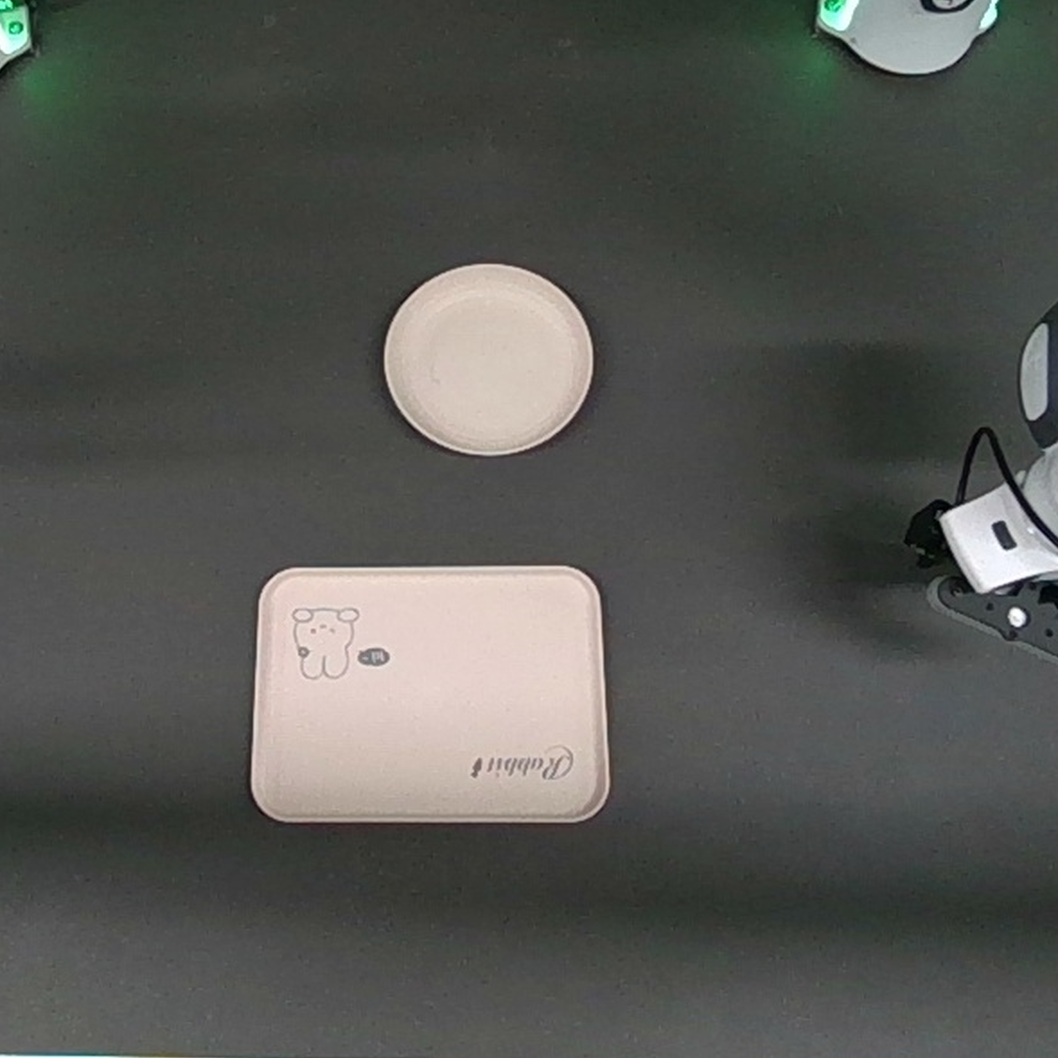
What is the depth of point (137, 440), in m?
1.123
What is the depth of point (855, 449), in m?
1.084
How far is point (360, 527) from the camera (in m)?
1.084
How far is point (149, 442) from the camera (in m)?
1.120
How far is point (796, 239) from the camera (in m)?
1.163
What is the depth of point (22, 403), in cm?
113.7
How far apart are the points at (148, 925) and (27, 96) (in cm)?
84.8
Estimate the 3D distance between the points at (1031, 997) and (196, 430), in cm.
84.9
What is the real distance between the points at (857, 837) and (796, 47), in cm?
79.4
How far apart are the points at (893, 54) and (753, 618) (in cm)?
61.2
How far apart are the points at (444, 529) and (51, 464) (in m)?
0.380
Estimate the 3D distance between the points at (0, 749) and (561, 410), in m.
0.587
